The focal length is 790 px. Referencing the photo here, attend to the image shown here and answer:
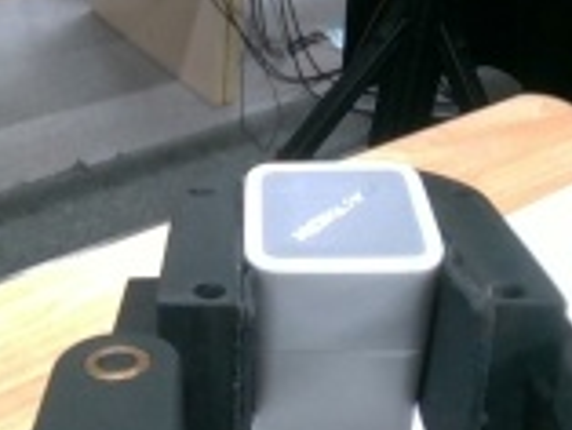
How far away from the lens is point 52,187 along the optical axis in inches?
55.82

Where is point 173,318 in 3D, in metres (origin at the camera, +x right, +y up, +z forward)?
(-0.011, -0.010, 0.077)

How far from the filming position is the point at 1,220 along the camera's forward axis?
1332 mm

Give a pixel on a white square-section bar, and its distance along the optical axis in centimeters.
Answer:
(337, 395), 9.4 centimeters

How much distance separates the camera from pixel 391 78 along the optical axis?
4.700ft

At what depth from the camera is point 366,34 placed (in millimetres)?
1386

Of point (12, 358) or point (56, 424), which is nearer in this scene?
point (56, 424)

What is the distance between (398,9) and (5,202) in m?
0.764

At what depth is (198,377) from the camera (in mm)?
79

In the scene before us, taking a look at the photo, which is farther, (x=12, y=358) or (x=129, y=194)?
(x=129, y=194)

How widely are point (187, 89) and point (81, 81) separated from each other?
23.7cm

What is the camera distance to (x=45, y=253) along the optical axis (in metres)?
1.278

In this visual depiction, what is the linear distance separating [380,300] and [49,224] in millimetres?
1318

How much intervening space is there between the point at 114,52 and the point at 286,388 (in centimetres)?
184.9

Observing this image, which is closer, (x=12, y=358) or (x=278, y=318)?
(x=278, y=318)

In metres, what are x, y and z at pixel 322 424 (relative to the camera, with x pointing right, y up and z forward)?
(0.004, -0.025, 0.096)

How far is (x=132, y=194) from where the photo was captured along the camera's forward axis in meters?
1.421

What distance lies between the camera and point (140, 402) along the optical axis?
65 millimetres
